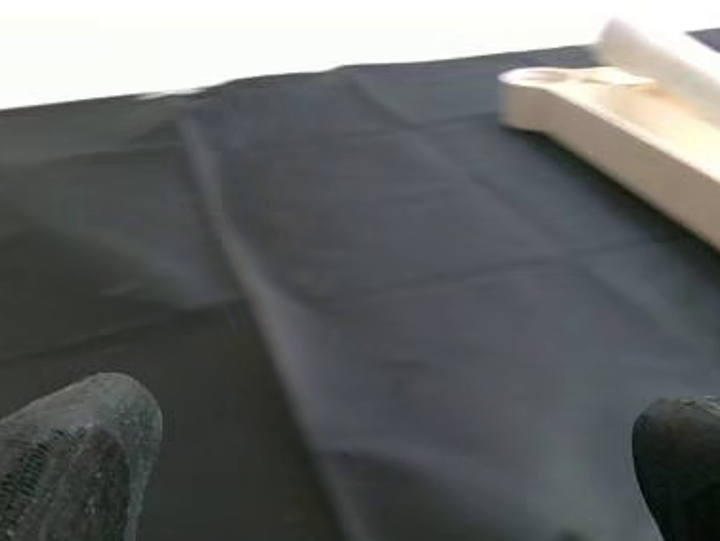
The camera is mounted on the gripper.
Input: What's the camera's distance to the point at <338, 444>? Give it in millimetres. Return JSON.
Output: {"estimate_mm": 279}
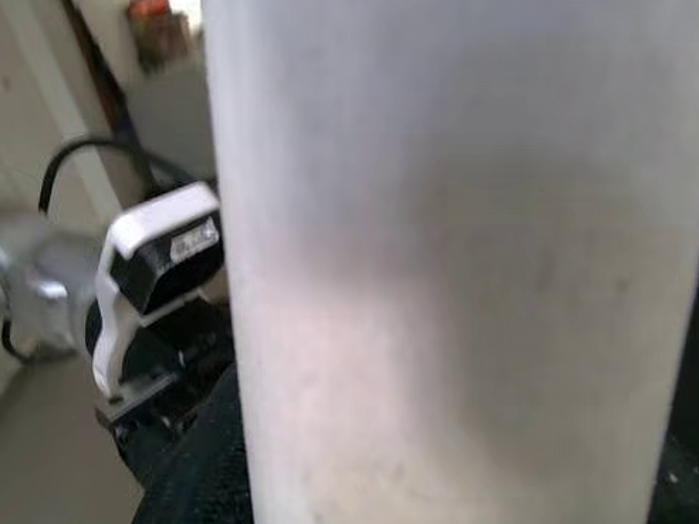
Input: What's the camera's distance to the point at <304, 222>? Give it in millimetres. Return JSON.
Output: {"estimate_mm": 51}
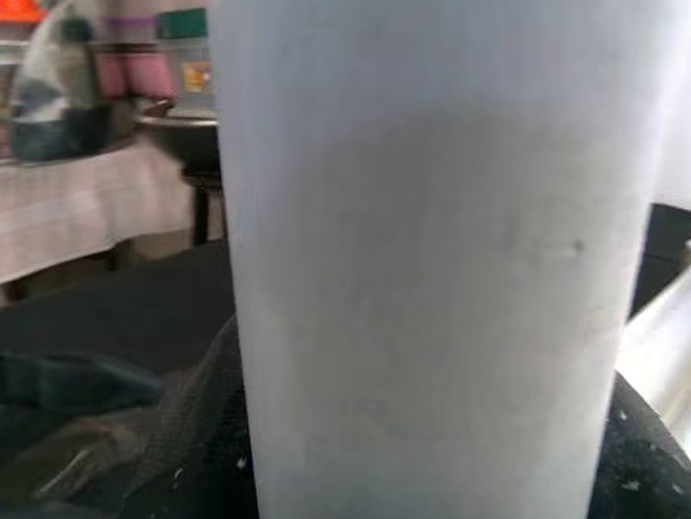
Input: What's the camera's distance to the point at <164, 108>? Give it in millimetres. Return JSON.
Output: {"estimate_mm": 850}
